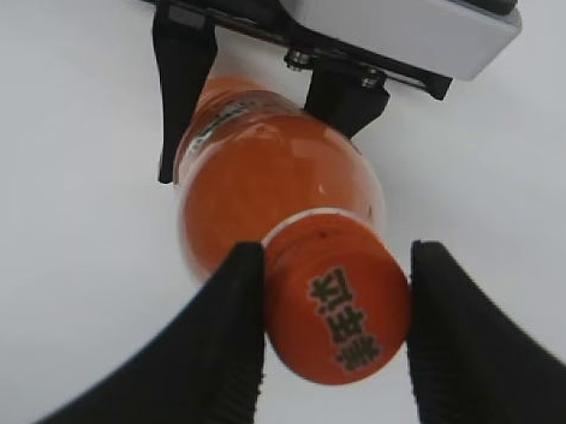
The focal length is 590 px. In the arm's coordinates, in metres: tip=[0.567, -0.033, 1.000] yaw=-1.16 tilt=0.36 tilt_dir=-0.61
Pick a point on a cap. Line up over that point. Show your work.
Cap: at (337, 312)
Where the gripper would land: (339, 291)
Gap right in the picture ≈ -0.004 m
Gap up in the picture ≈ -0.001 m
Picture right, in the arm's axes = (cos(yaw), sin(yaw)) = (cos(-1.16), sin(-1.16)) = (0.399, -0.917)
Picture up, in the arm's axes = (-sin(yaw), cos(yaw)) = (0.917, 0.399)
Move = gap right × picture right + gap up × picture up = -0.004 × (0.399, -0.917) + (-0.001) × (0.917, 0.399) = (-0.003, 0.003) m
New position = tip + move = (0.567, -0.033) + (-0.003, 0.003) = (0.564, -0.030) m
Length of the move = √((-0.003)² + 0.003²) = 0.004 m
Already lined up (within 0.02 m)? 0.004 < 0.02, so yes
